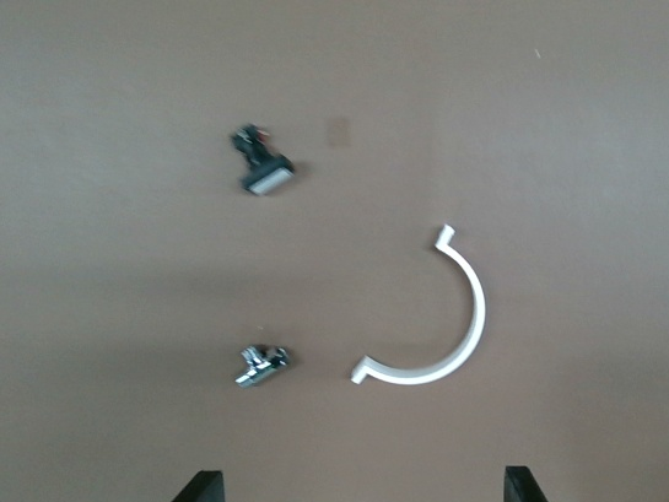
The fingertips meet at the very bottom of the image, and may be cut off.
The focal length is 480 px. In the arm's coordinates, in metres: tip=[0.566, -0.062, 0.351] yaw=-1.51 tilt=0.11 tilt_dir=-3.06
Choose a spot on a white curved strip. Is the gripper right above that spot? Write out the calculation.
White curved strip: pixel (366, 367)
Going straight down, the gripper lands at: (386, 294)
Gap right in the image ≈ -0.023 m
Gap up in the image ≈ -0.077 m
Image right, in the arm's axes = (cos(yaw), sin(yaw)) = (cos(-1.51), sin(-1.51)) = (0.061, -0.998)
Image up, in the arm's axes = (-sin(yaw), cos(yaw)) = (0.998, 0.061)
Move = gap right · image right + gap up · image up = -0.023 · (0.061, -0.998) + (-0.077) · (0.998, 0.061) = (-0.078, 0.018) m
New position = tip + move = (0.566, -0.062) + (-0.078, 0.018) = (0.488, -0.044) m
Distance to move = √((-0.078)² + 0.018²) = 0.080 m
Lined up (within 0.02 m)? 0.080 ≥ 0.02, so no
